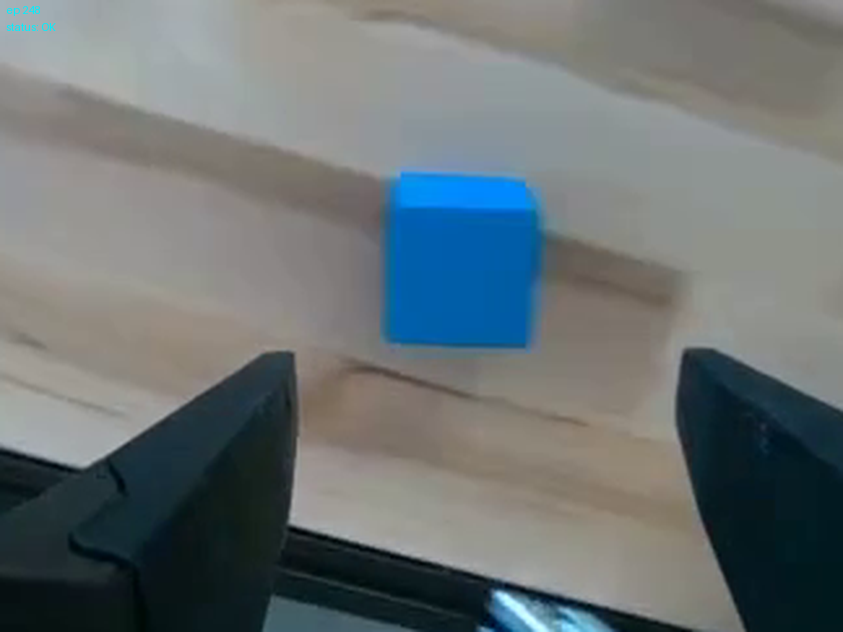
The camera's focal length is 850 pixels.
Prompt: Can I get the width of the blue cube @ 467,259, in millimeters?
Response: roughly 32 mm

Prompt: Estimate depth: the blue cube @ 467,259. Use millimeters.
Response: roughly 172 mm

